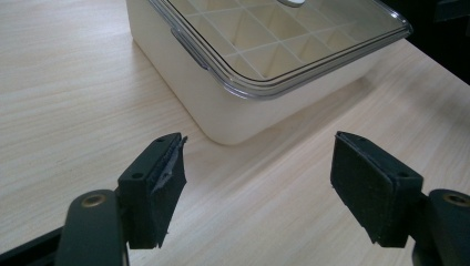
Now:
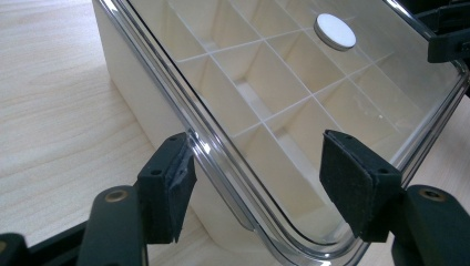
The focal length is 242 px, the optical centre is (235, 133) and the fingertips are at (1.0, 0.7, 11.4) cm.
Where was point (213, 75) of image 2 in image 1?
[205, 27]
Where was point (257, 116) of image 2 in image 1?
[234, 48]
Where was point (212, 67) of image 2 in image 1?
[204, 22]
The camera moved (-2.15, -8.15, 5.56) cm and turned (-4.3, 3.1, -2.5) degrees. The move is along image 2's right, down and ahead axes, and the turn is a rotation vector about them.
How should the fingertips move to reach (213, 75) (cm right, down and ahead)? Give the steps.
Match in image 1: (205, 27)
Lens distortion: small
With the camera's turn undone = (205, 27) rotated by (4.3, -3.1, 2.5) degrees = (196, 2)
Parallax in y = 2 - 75 = -73 px
Pixels from centre = 2 - 133 = -131 px
Depth = (focal length × move down - pixels from centre × move ahead) / parallax = (242 × (-8.15) - (-131) × 5.56) / (-73) = (-1972.3 - (-728.36)) / (-73) = -1243.94 / (-73) = 17.0 cm
Right of the camera = (x - centre x) × depth / focal length = (213 - 235) × 17.0 / 242 = -1.5 cm
Down from the camera = (y - centre y) × depth / focal length = (75 - 133) × 17.0 / 242 = -4.1 cm
From the fingertips = (right, down, depth) - fingertips = (-1.5, -4.1, 17.0) - (1.0, 0.7, 11.4) = (-2.5, -4.8, 5.6) cm
Between the fingers? no
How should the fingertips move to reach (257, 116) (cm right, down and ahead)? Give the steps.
Match in image 1: (234, 48)
Lens distortion: small
With the camera's turn undone = (234, 48) rotated by (4.3, -3.1, 2.5) degrees = (225, 27)
Parallax in y = 27 - 116 = -89 px
Pixels from centre = 27 - 133 = -106 px
Depth = (focal length × move down - pixels from centre × move ahead) / parallax = (242 × (-8.15) - (-106) × 5.56) / (-89) = (-1972.3 - (-589.36)) / (-89) = -1382.94 / (-89) = 15.5 cm
Right of the camera = (x - centre x) × depth / focal length = (257 - 235) × 15.5 / 242 = 1.4 cm
Down from the camera = (y - centre y) × depth / focal length = (116 - 133) × 15.5 / 242 = -1.1 cm
From the fingertips = (right, down, depth) - fingertips = (1.4, -1.1, 15.5) - (1.0, 0.7, 11.4) = (0.4, -1.8, 4.1) cm
Between the fingers? no
